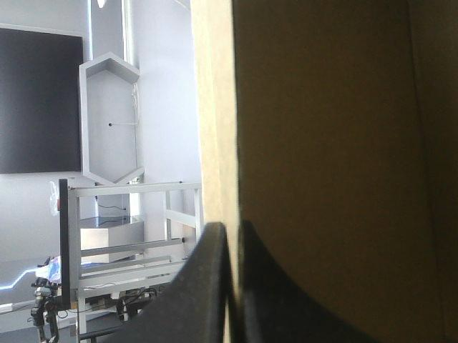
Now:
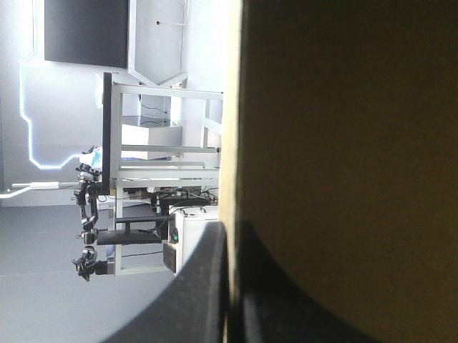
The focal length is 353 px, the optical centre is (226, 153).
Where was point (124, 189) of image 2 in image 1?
[86, 300]
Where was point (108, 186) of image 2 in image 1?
[69, 298]
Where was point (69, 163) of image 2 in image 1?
[22, 280]
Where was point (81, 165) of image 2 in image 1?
[38, 280]
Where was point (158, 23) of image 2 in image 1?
[110, 125]
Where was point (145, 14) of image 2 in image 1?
[97, 119]
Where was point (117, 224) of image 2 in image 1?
[81, 341]
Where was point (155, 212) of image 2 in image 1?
[122, 320]
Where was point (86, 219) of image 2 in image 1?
[45, 341]
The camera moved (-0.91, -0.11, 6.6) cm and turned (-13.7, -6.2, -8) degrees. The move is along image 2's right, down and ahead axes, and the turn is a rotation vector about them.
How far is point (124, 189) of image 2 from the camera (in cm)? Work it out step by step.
Match in image 1: (86, 300)
Lens distortion: small
Without the rotation = (86, 300) rotated by (13.7, 6.2, 8) degrees = (124, 189)
Disparity in x = 124 - 124 = 0 px, too small to triangulate
Depth ≈ 254.1 cm
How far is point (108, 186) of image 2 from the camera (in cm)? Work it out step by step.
Match in image 1: (69, 298)
Lens distortion: small
Without the rotation = (69, 298) rotated by (13.7, 6.2, 8) degrees = (109, 185)
Disparity in x = 109 - 108 = 1 px, too small to triangulate
Depth ≈ 222.3 cm
